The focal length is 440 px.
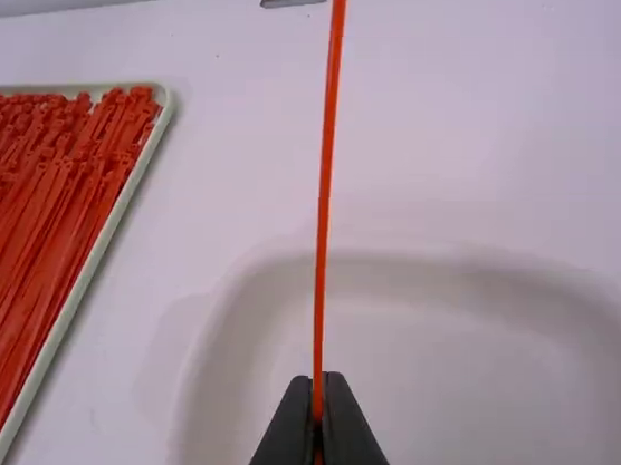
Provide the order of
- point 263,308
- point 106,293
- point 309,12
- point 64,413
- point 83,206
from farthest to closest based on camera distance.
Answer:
point 309,12, point 83,206, point 106,293, point 64,413, point 263,308

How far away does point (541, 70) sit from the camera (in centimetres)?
26.9

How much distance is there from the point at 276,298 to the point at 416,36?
0.716 feet

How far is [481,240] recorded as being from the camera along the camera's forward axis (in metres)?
0.229

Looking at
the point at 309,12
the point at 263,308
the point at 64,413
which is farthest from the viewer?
the point at 309,12

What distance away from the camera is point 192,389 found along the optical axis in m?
0.199

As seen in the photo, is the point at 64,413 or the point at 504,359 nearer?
the point at 504,359

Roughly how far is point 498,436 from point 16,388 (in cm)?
26.9

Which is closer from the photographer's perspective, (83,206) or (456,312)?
(456,312)

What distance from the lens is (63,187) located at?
12.95 inches

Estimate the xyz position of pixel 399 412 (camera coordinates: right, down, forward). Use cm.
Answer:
(4.1, 8.3, 19.9)

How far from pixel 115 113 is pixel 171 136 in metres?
0.061

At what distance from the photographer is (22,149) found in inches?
15.00

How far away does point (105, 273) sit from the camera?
0.298 metres

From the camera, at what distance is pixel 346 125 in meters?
0.296

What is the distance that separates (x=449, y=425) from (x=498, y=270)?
7.2 centimetres

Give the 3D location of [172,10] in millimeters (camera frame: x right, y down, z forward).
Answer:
(-136, -219, 433)

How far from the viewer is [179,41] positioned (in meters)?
0.404

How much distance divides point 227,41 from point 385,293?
0.276m

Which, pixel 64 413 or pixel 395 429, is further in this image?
pixel 64 413

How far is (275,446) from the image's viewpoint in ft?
0.207

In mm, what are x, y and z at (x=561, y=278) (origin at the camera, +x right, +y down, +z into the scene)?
(101, 19, 174)

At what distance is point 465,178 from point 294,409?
207 mm
